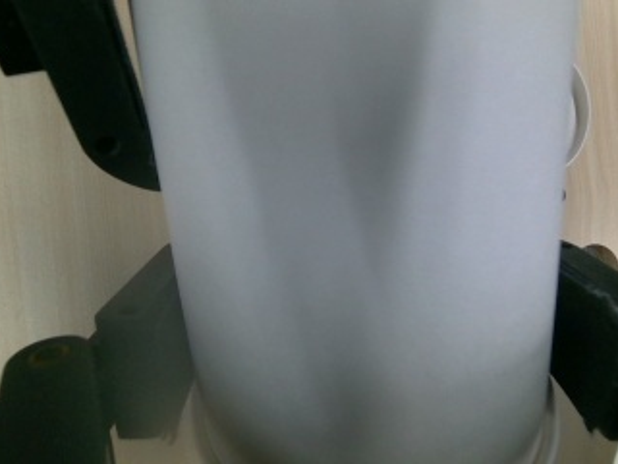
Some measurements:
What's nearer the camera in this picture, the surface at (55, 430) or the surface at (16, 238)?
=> surface at (55, 430)
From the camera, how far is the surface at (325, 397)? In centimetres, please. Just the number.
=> 5.3
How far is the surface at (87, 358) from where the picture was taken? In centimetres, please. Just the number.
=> 5.6
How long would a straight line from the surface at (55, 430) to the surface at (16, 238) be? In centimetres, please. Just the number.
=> 25.9
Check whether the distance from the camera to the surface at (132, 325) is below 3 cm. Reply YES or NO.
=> NO.
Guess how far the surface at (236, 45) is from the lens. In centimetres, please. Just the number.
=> 4.2
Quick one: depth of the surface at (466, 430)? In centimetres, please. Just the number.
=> 5.4
